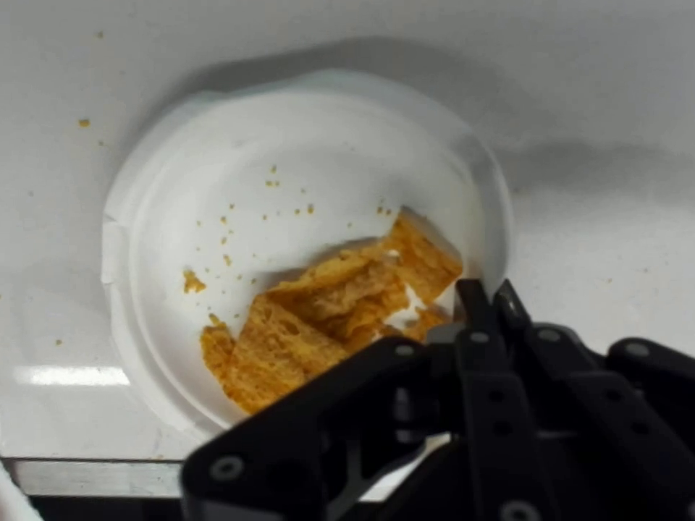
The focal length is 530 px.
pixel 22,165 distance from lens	19.6cm
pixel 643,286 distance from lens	18.0cm
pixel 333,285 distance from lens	18.8cm
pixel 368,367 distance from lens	11.4cm
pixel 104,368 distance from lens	21.7cm
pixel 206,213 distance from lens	19.0cm
